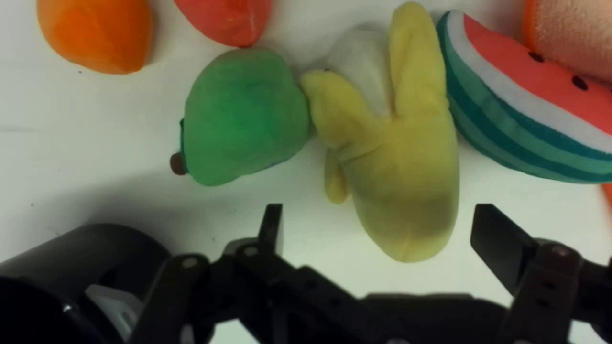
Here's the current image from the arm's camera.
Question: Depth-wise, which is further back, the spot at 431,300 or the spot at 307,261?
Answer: the spot at 307,261

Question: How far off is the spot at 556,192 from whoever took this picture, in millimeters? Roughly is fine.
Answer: 213 mm

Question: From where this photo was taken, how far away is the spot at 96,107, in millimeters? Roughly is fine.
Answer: 224 mm

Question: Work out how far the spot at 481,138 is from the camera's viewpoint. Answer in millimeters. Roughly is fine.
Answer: 177 mm

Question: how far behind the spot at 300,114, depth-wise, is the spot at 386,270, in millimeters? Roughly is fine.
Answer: 57 mm

